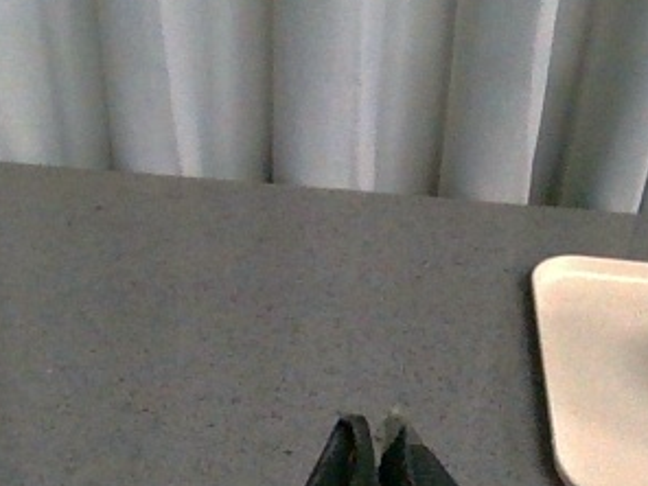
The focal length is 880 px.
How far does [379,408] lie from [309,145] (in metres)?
0.261

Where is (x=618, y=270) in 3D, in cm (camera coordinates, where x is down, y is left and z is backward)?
(1.9, -19.8, -59.7)

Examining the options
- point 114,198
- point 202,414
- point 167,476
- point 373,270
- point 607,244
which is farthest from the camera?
point 114,198

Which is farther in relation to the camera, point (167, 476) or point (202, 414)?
point (202, 414)

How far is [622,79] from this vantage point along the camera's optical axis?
623mm

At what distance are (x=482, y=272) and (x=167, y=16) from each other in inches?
11.26

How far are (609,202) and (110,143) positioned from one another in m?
0.398

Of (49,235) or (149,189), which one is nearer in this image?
(49,235)

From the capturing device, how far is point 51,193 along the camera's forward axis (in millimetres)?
686

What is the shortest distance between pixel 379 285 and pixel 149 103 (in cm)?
23.2

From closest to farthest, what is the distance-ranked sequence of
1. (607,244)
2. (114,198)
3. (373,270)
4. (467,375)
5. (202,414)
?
(202,414)
(467,375)
(373,270)
(607,244)
(114,198)

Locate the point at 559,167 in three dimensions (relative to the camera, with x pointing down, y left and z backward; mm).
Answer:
(-59, -184, -694)

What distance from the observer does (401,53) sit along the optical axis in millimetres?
649

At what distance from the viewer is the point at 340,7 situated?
0.604 meters

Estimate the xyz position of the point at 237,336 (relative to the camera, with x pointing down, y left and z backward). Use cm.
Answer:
(5.6, 5.2, -52.5)

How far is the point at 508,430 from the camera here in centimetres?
45.9

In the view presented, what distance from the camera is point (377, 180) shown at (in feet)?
2.305

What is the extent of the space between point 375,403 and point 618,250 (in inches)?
9.97

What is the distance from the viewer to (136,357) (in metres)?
0.501

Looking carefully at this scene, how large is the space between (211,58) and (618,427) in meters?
0.396

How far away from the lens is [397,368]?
50.2cm

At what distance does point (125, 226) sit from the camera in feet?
2.105

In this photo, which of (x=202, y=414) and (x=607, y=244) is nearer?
(x=202, y=414)
